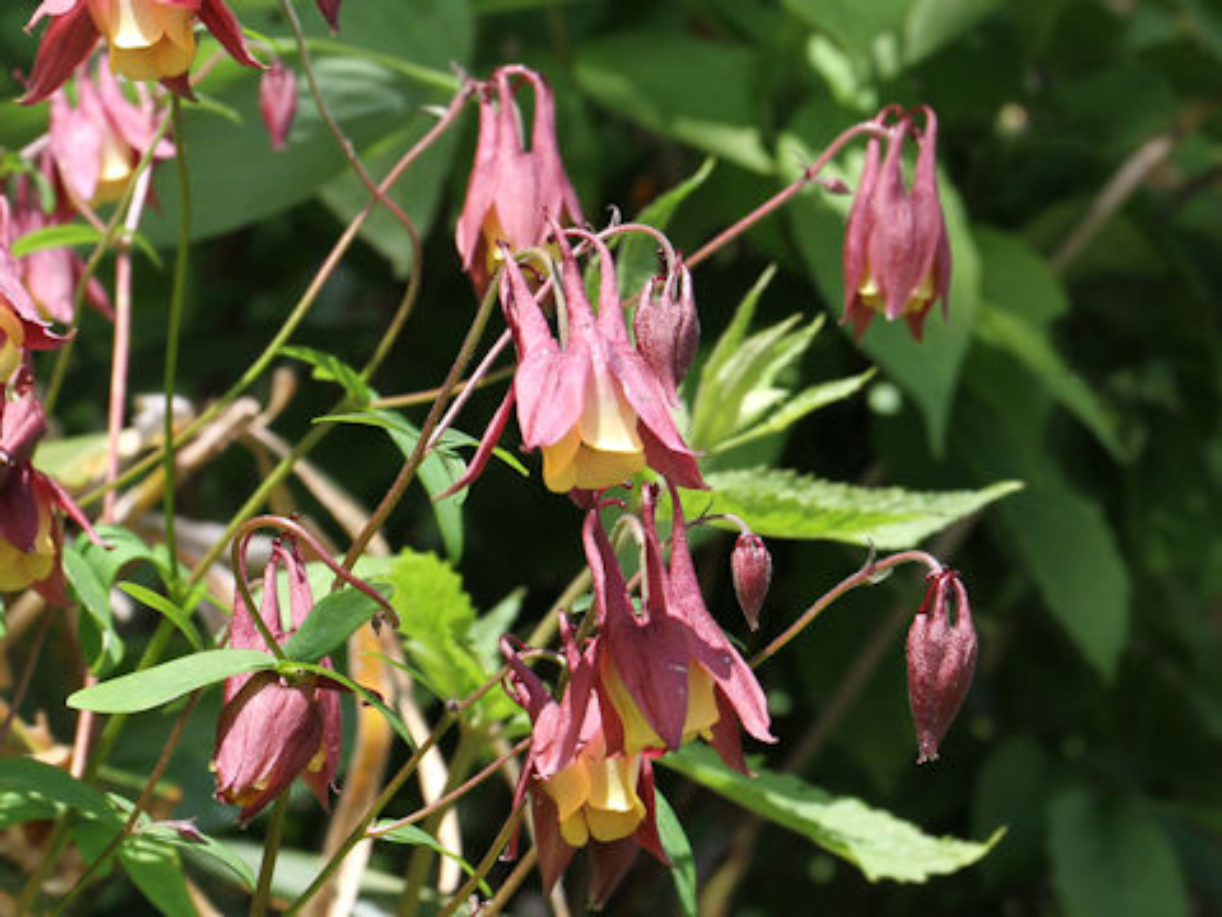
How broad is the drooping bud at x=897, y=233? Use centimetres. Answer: 1.3
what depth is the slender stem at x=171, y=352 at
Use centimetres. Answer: 37.4
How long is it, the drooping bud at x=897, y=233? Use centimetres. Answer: 2.8
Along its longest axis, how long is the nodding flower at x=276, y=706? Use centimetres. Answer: 3.0
